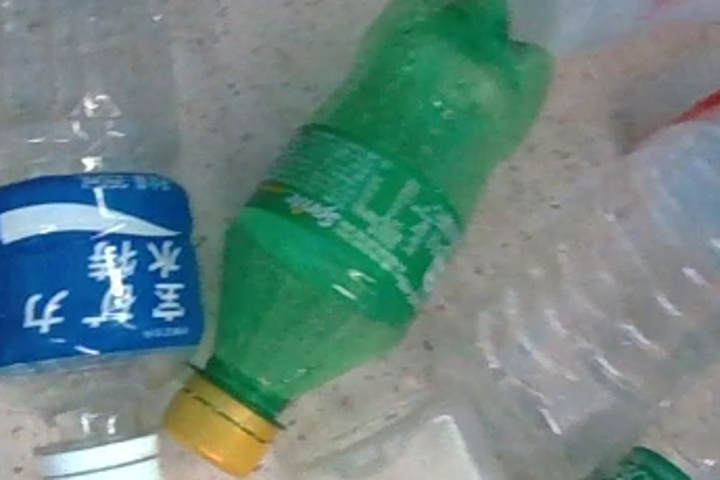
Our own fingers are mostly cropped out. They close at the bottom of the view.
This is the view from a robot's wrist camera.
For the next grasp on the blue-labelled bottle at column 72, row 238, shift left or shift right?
Left

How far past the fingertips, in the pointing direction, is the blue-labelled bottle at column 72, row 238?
Around 10.1 cm

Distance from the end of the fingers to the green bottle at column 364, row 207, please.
Around 13.3 cm

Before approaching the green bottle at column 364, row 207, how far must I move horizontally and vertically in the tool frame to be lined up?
Left: 0.6 cm, down: 3.7 cm

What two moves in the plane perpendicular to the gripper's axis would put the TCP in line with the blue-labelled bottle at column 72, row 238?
Left: 7.7 cm, down: 3.2 cm

